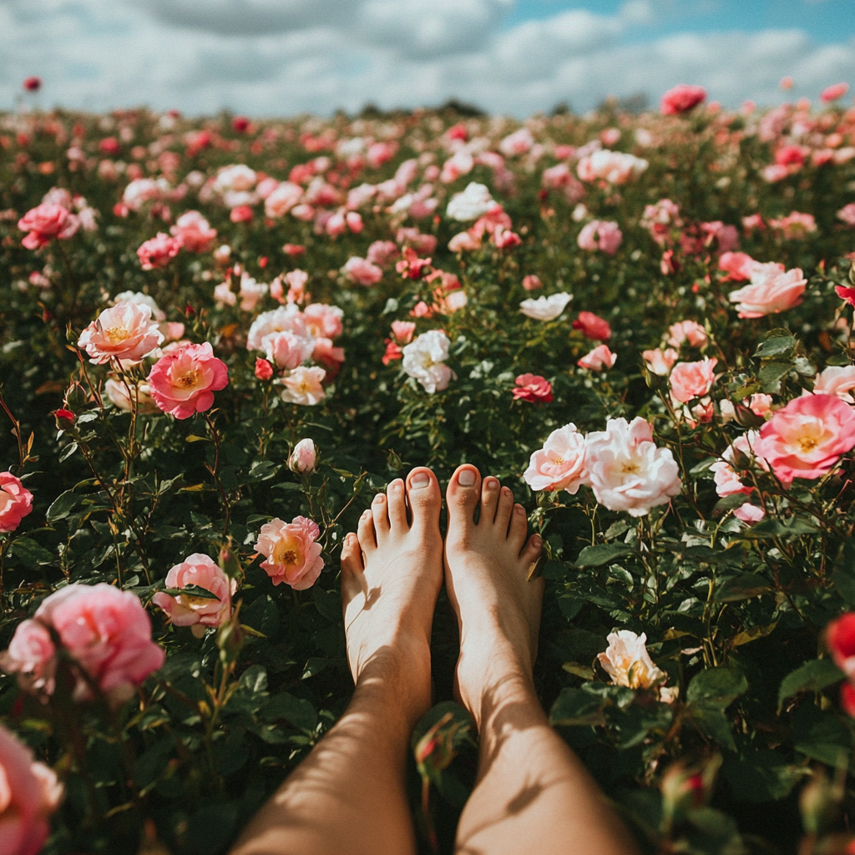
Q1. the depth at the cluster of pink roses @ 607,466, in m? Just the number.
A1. 0.740

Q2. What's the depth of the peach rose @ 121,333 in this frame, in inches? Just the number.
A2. 34.1

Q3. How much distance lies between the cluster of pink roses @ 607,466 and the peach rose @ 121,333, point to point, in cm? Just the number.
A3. 49.0

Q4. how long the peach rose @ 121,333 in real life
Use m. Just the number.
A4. 0.081

